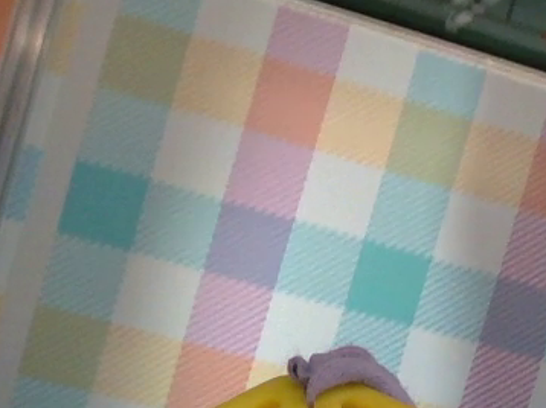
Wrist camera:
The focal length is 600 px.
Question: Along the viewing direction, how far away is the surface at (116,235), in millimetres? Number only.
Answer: 704

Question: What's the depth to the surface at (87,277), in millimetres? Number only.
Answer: 707

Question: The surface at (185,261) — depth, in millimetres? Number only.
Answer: 709

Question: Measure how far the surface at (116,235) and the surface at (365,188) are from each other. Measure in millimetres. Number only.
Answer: 295

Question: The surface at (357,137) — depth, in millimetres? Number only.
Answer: 702

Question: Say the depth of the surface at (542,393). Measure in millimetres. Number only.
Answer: 737

